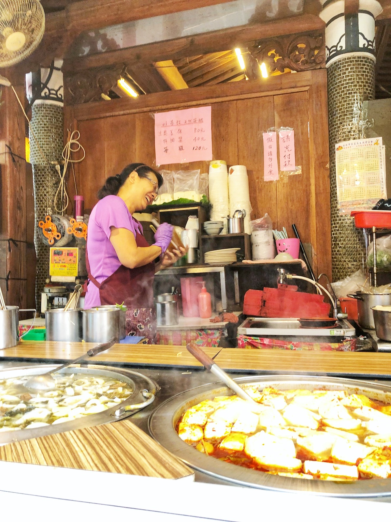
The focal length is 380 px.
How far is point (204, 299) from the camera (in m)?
2.98
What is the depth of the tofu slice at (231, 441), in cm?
71.0
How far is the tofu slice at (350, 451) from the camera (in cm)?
65.5
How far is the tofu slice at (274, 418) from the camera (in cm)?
80.5
